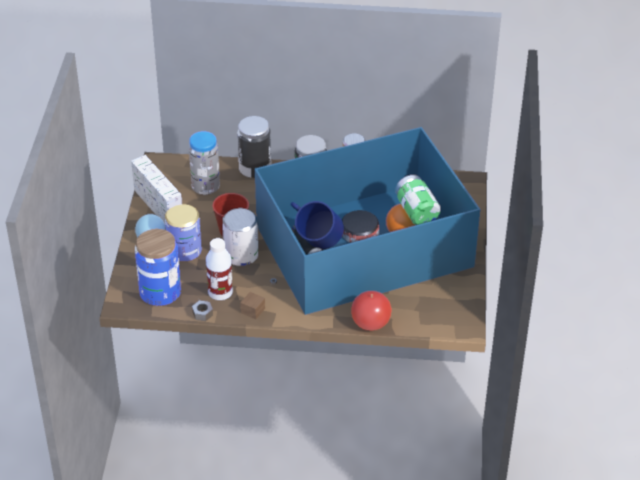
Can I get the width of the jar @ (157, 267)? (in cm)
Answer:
9 cm.
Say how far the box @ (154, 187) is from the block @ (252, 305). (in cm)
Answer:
39 cm.
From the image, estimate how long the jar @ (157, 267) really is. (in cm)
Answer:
17 cm.
